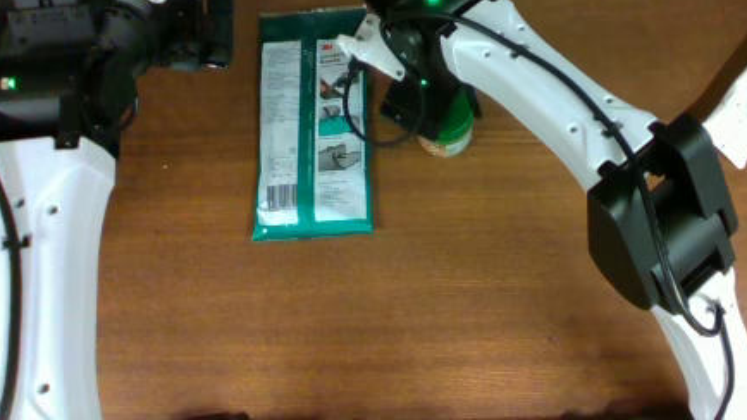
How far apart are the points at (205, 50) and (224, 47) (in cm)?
1.6
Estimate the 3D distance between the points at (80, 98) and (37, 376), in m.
0.149
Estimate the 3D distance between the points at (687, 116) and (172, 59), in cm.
39.8
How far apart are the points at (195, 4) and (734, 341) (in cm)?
49.4
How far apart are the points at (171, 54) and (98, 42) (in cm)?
13.1
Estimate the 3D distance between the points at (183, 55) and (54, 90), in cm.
18.5
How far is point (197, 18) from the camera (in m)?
0.619
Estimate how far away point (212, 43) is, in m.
0.648
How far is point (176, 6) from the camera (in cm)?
61.5
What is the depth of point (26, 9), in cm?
48.8
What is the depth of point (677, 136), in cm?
51.7
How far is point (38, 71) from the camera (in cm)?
45.3
